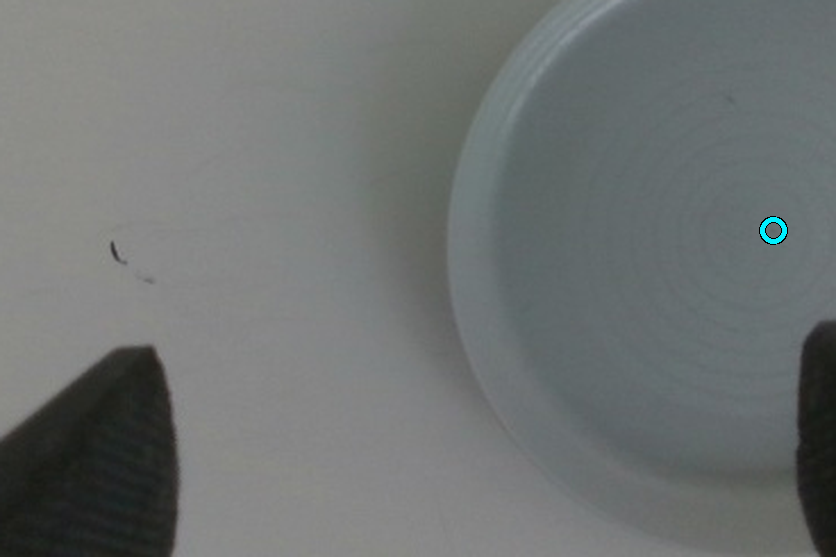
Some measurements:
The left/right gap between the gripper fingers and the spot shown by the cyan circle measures 82 mm to the right.
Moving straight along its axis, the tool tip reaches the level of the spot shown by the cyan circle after 155 mm.
